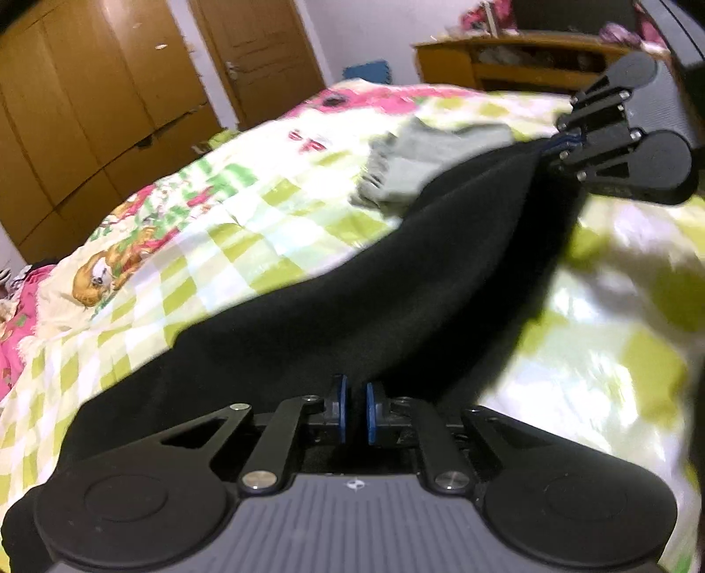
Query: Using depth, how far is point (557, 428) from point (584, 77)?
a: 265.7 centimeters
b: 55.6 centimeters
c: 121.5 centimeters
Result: c
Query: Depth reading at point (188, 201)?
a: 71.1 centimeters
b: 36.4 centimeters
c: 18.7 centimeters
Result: a
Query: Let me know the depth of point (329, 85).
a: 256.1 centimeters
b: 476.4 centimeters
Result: a
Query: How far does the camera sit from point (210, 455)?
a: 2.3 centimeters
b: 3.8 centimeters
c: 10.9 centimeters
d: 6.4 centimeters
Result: d
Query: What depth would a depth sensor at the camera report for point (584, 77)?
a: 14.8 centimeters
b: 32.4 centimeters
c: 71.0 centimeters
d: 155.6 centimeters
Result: c
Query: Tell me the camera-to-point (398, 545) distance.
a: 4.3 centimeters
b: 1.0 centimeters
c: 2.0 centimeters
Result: a
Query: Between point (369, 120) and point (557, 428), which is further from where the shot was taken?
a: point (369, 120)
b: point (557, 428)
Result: a
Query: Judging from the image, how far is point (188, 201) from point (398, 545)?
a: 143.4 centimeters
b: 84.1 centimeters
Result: b
